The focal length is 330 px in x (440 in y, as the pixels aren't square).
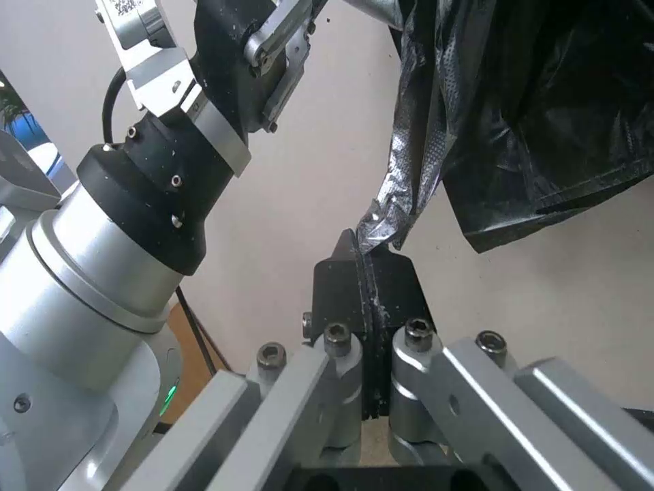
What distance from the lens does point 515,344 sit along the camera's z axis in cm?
54.1

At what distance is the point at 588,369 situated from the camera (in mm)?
487

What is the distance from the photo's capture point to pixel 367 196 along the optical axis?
1.882 ft
